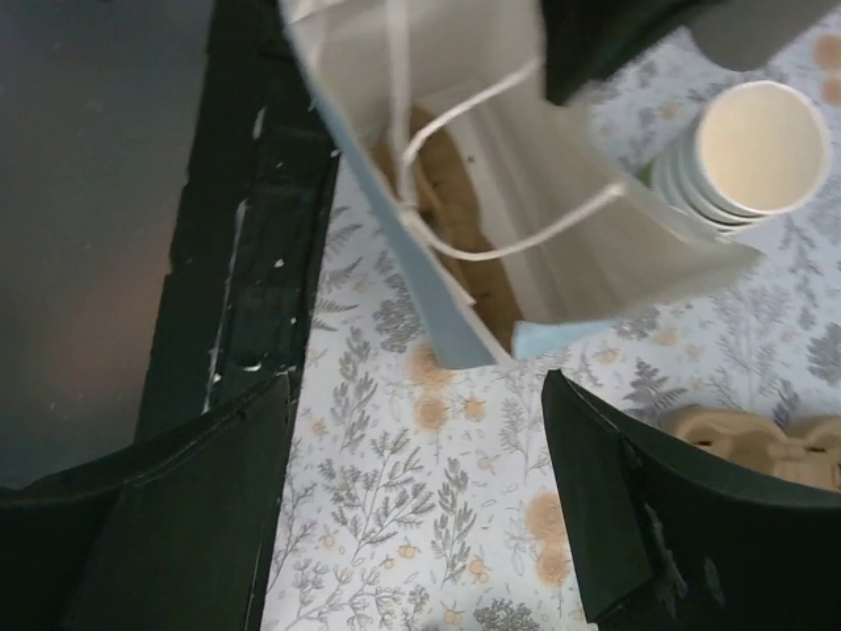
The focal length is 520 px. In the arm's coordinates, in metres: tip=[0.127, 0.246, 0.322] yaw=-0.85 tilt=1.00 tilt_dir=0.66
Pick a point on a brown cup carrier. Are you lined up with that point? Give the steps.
Brown cup carrier: at (802, 454)
Going straight down, the gripper lands at: (390, 385)
Gap right in the picture ~ 0.333 m
Gap up in the picture ~ -0.057 m
Picture right, in the arm's axes = (cos(yaw), sin(yaw)) = (cos(-0.85), sin(-0.85)) = (0.660, -0.751)
Picture up, in the arm's axes = (-sin(yaw), cos(yaw)) = (0.751, 0.660)
Move = gap right * picture right + gap up * picture up = 0.333 * (0.660, -0.751) + (-0.057) * (0.751, 0.660) = (0.177, -0.288) m
New position = tip + move = (0.127, 0.246) + (0.177, -0.288) = (0.304, -0.042) m
Length of the move = sqrt(0.177**2 + (-0.288)**2) = 0.338 m
Lined up (within 0.02 m)? 0.338 >= 0.02, so no
